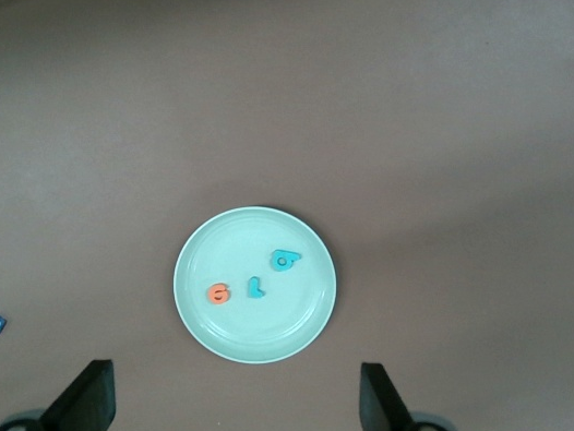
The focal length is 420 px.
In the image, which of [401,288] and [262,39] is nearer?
[262,39]

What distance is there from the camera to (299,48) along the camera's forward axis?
1.637 feet

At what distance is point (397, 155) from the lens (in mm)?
519

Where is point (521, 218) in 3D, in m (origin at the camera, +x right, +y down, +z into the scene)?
(0.290, 0.004, 0.533)

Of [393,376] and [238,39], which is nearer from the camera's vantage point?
[238,39]

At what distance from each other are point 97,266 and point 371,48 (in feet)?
1.42

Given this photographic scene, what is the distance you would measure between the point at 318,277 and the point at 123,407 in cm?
32.0

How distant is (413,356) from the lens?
555mm

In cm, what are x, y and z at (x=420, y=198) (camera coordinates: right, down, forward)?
(16.4, -2.1, 52.7)

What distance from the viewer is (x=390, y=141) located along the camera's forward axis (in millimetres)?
516

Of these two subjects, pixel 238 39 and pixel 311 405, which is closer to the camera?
pixel 238 39

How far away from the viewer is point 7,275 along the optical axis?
1.742ft

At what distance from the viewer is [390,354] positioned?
21.83 inches

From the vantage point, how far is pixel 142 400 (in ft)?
1.84

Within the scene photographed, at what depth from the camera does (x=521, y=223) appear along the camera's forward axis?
533mm

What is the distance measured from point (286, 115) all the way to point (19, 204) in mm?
355

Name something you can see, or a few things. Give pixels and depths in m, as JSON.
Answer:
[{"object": "green plate", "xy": [254, 337], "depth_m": 0.541}]

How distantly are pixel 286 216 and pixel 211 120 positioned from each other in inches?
5.81
